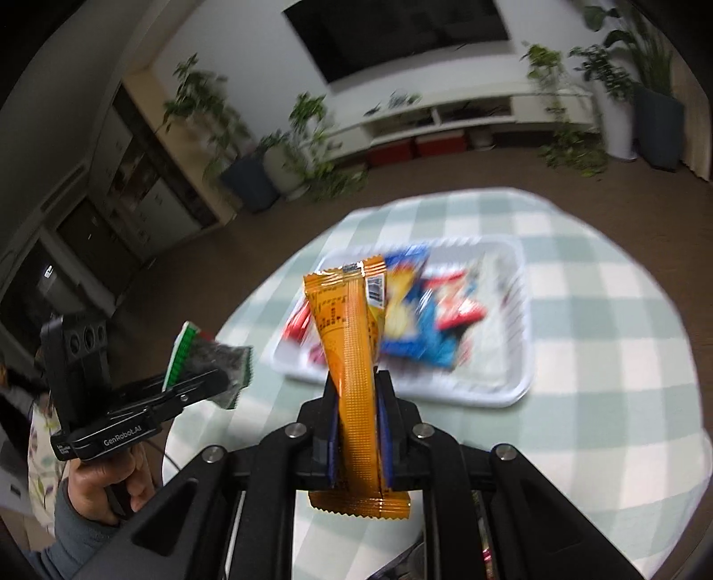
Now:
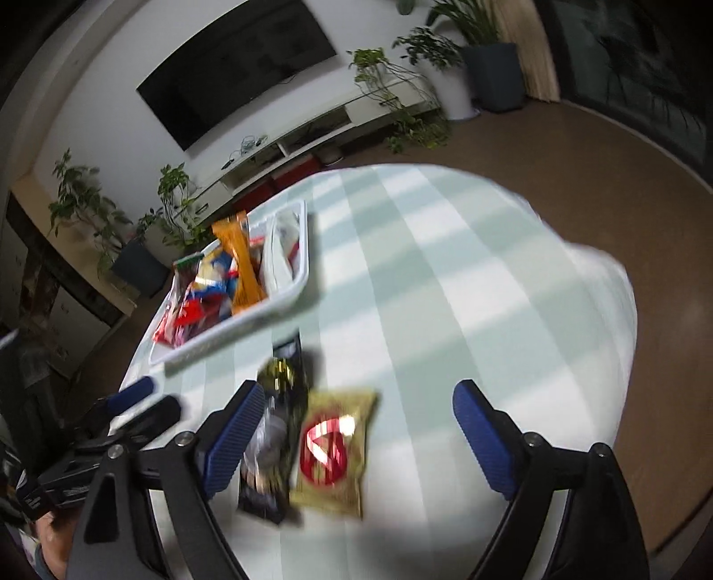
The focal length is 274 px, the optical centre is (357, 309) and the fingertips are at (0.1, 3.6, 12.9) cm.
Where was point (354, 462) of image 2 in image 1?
out of view
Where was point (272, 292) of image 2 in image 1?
[475, 372]
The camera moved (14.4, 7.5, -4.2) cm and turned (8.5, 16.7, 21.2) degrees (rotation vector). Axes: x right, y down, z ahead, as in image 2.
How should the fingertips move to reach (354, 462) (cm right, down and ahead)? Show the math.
Match in image 1: out of view, so can't triangulate
Estimated depth ≈ 14.5 cm
Right of the camera ≈ -0.1 cm
Down from the camera ≈ 9.1 cm
From the fingertips = (right, down, depth) - fingertips = (-0.1, 9.1, 14.5) - (0.1, 3.6, 12.9) = (-0.2, 5.5, 1.6) cm
Between the fingers? no
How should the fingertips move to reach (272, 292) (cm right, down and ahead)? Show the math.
Match in image 1: (475, 372)
Lens distortion: too large to triangulate
Estimated depth ≈ 26.8 cm
Right of the camera ≈ -8.6 cm
Down from the camera ≈ -1.7 cm
From the fingertips = (right, down, depth) - fingertips = (-8.6, -1.7, 26.8) - (0.1, 3.6, 12.9) = (-8.7, -5.3, 13.9) cm
Between the fingers? no
